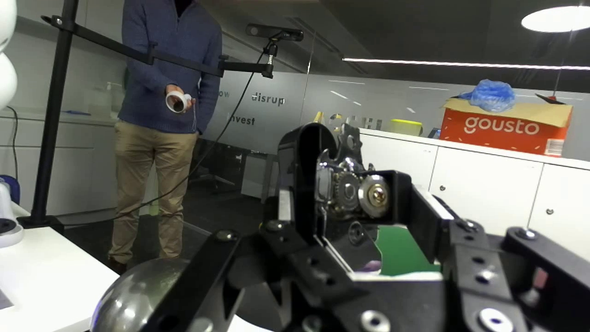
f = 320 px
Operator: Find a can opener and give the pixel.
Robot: [348, 188]
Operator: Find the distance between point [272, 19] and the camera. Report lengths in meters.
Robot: About 4.37 metres.
